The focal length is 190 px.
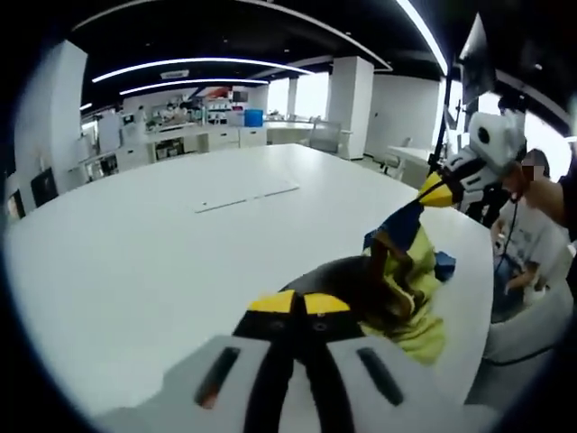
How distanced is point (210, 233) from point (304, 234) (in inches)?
7.03

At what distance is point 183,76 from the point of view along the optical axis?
3.804 m

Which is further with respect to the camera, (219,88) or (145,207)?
(219,88)

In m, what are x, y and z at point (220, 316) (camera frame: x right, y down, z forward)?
(-0.092, 0.126, 0.193)

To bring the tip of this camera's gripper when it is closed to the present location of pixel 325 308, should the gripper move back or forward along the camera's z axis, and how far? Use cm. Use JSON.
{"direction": "back", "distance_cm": 3.0}

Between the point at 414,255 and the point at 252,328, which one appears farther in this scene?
the point at 414,255

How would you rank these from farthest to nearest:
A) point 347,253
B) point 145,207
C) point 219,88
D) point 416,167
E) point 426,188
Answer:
point 219,88
point 416,167
point 145,207
point 347,253
point 426,188

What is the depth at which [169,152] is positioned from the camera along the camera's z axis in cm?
363.0

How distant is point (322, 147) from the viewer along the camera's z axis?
9.081ft

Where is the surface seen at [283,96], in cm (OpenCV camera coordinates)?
(-42.4, -394.1, 556.6)

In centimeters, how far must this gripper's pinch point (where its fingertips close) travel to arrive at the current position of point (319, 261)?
17.8

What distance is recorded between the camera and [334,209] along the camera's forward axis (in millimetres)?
452

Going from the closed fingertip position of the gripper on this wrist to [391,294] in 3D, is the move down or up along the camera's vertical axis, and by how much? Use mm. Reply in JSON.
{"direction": "down", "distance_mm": 39}

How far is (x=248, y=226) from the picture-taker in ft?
1.195

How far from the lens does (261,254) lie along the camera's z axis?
298mm

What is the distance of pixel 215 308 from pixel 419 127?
492.2cm

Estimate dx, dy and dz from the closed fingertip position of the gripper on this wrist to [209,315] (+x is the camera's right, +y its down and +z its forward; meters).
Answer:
(-0.103, 0.075, 0.066)

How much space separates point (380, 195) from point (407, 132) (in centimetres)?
443.0

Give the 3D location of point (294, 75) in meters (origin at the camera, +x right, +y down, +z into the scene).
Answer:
(-0.056, -4.484, 5.040)

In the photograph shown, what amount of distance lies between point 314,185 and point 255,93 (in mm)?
7023

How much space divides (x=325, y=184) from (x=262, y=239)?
1.091ft

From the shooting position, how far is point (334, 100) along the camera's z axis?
390.8 cm

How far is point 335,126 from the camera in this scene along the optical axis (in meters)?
2.698

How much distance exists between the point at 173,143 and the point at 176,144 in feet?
0.250

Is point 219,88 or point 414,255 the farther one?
point 219,88

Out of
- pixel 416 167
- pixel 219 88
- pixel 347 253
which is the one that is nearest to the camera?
pixel 347 253

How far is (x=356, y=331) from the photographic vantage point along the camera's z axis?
0.224 ft
